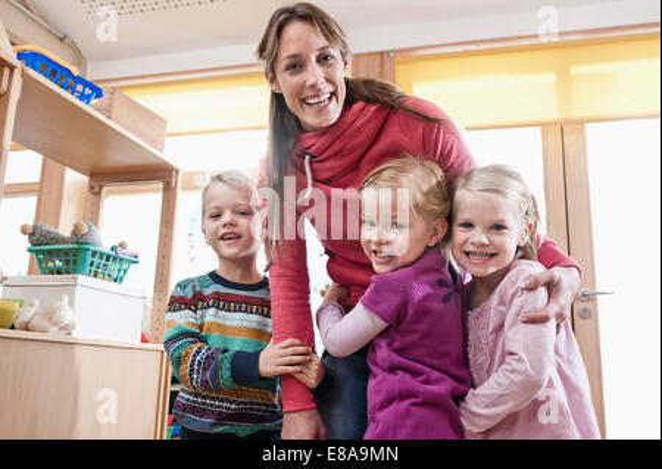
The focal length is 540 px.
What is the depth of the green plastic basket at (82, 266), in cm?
111.1
